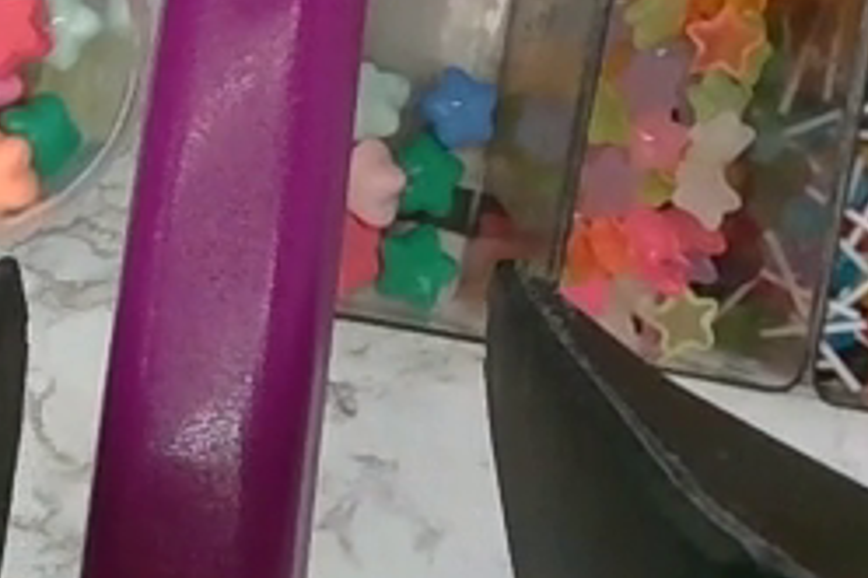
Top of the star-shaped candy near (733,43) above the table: 2.1cm
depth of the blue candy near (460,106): 38.7cm
